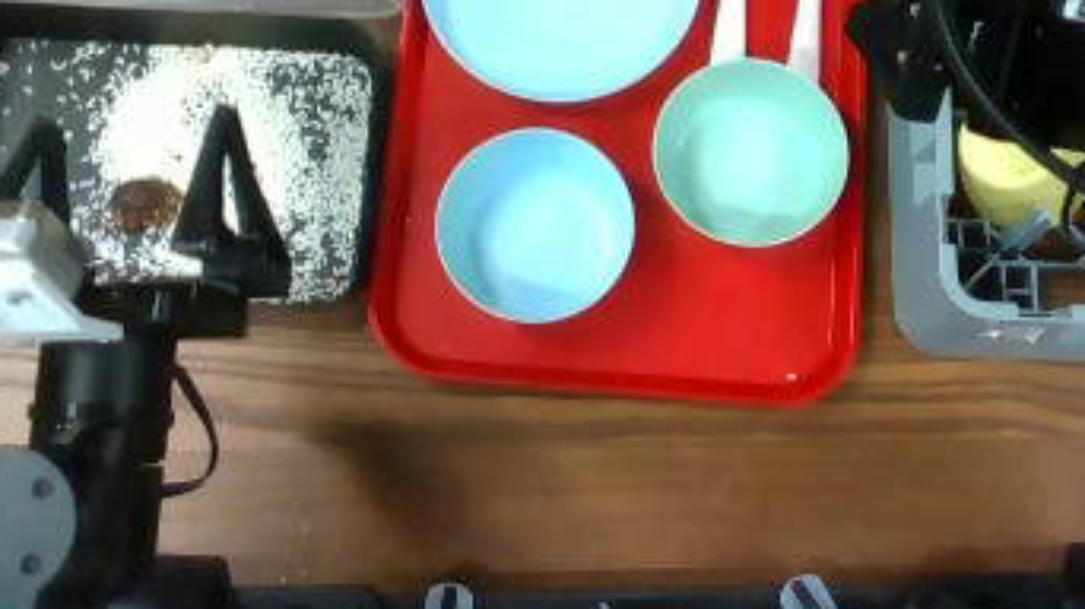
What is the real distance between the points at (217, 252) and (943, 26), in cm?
31.6
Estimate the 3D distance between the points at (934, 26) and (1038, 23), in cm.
4.3
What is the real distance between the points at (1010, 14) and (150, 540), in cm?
42.2
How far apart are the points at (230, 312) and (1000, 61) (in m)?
0.351
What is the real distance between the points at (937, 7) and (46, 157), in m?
0.414
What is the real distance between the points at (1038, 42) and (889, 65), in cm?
6.6
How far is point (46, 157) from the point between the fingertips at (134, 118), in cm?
5.1
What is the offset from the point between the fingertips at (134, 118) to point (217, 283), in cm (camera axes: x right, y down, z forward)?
4.3, 7.4, -2.0
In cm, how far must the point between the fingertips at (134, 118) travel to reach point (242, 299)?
9.8
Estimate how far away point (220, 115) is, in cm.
64.8
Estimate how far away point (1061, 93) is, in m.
0.599
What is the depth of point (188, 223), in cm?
61.3
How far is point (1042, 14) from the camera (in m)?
0.600
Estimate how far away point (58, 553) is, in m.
0.524
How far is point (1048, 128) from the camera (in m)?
0.615
